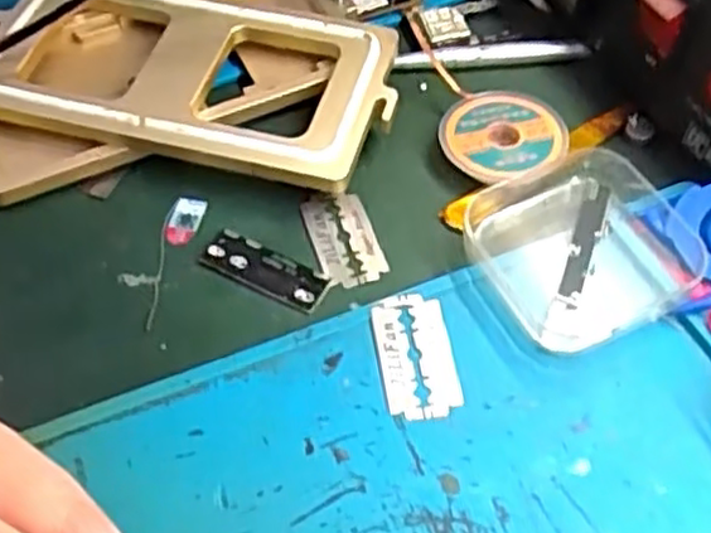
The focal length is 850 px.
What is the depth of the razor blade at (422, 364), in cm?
26.4
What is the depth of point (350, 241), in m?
0.294
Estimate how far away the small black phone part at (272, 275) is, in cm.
28.8
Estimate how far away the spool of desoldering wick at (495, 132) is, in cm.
31.5
